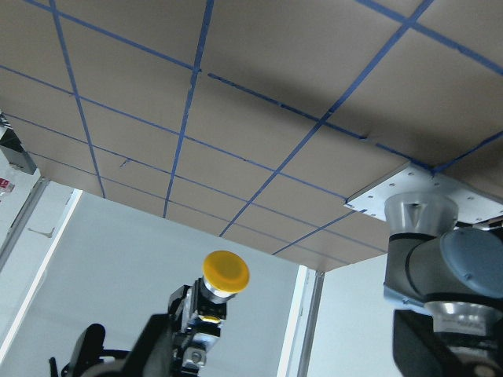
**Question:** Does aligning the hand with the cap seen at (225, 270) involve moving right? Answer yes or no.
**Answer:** No.

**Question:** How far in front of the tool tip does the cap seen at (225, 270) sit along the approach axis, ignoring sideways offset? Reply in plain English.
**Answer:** About 6.4 in, forward only.

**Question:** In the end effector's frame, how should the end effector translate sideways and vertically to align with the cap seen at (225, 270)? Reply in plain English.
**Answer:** It's 1.4 in left and 1.3 in down in the gripper's frame.

